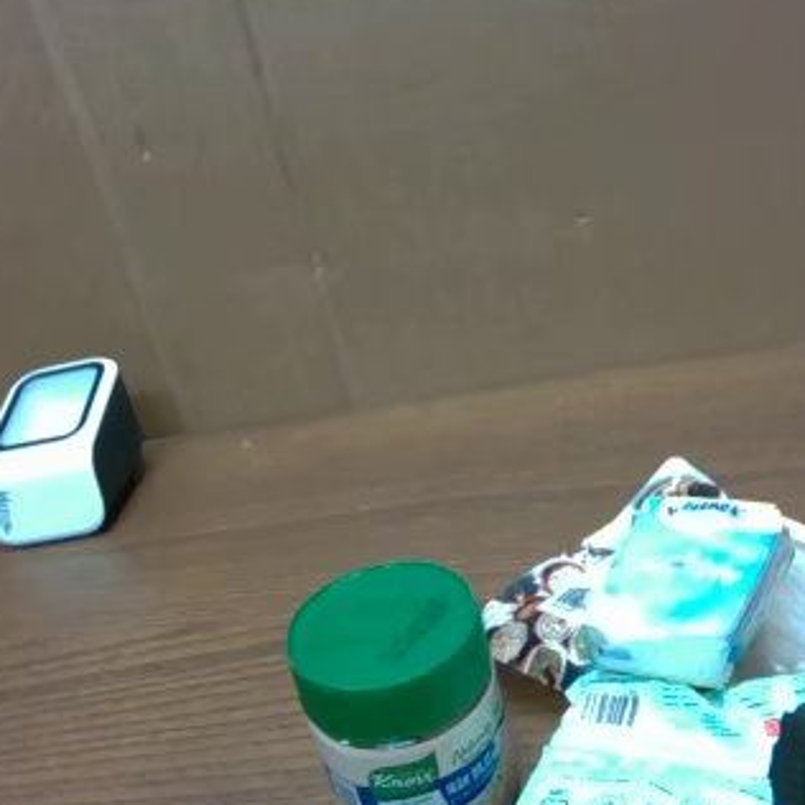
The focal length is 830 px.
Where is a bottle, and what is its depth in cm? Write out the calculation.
Pixel: (385, 635)
Edge pixels: (314, 738), (499, 690)
Apparent size = √((499 − 314)² + (738 − 690)²) = 191 px
Physical size ≈ 6.2 cm
Distance = focal length × physical size ÷ apparent size = 830 × 6.2 ÷ 191 = 26.9 cm
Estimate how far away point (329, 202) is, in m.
0.588
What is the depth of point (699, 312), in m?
0.581
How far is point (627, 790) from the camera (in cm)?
23.7
